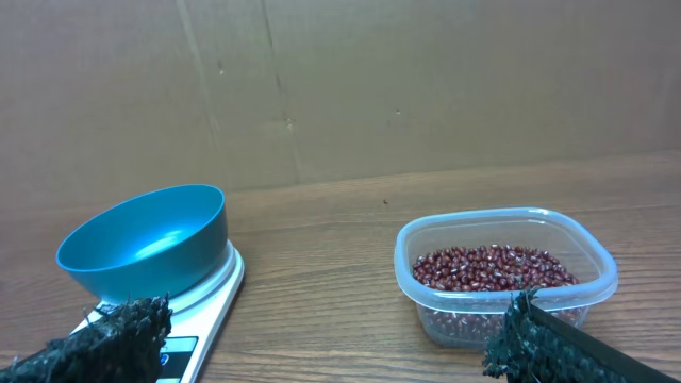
Q1. So is the blue bowl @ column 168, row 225 left of the fingers, or right of them?
A1. For alignment with the blue bowl, the direction of travel is left.

Q2. Distance, please: fingertips to the white scale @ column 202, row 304.
A2. The gap between the jaw tips and the white scale is about 30.2 centimeters.

Q3. How far is the blue bowl beyond where the jaws currently end, along the gripper axis?
A3. The fingertips would draw even with the blue bowl after a forward move of 31.0 centimeters.

